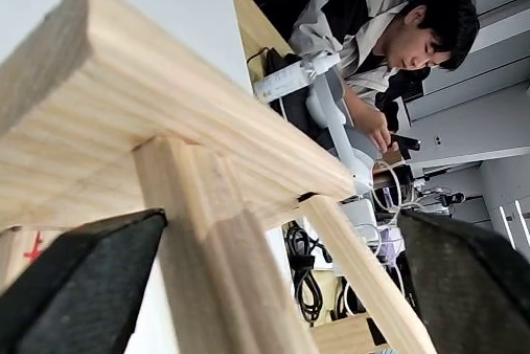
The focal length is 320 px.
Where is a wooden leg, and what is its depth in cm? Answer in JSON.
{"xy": [401, 327], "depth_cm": 18.0}
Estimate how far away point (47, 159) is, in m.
0.099
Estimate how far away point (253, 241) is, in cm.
10.1
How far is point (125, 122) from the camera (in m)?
0.093
